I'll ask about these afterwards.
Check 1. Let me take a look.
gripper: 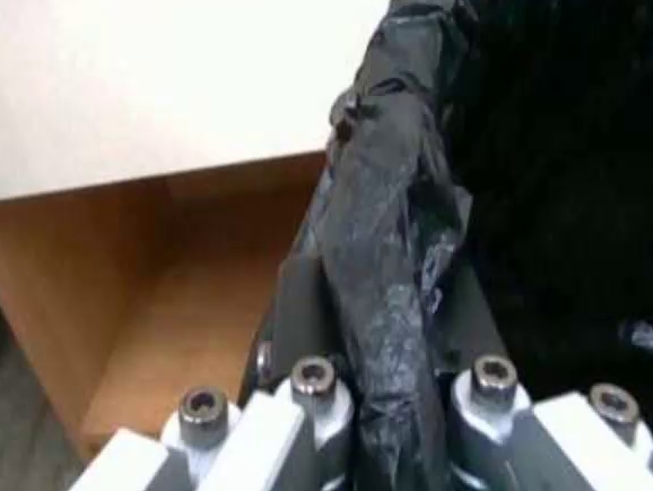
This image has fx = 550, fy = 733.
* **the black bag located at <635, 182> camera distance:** 20 centimetres.
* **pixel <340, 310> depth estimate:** 10 centimetres.
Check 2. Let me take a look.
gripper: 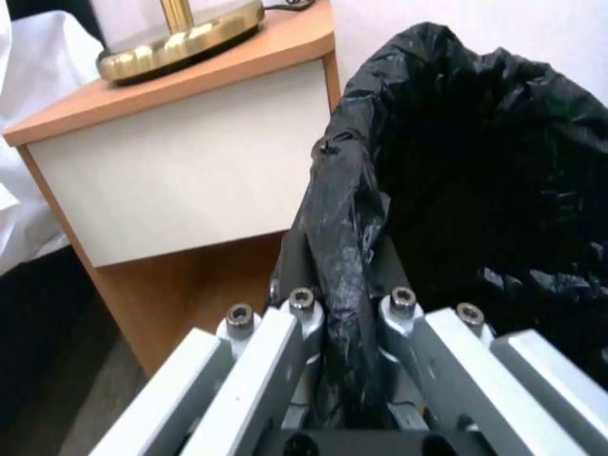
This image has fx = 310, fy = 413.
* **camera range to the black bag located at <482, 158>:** 19 centimetres.
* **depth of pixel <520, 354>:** 7 centimetres.
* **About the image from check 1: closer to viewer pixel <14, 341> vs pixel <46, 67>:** Pixel <46, 67>.
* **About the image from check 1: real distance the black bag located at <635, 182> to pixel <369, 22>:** 16 centimetres.
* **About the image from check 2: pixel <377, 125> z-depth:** 14 centimetres.
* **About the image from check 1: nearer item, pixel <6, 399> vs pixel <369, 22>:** Pixel <369, 22>.
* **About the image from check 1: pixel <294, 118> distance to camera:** 35 centimetres.
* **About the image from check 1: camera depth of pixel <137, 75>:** 35 centimetres.
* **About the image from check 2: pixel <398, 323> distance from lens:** 9 centimetres.
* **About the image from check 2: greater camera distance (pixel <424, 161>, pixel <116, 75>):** Pixel <116, 75>.
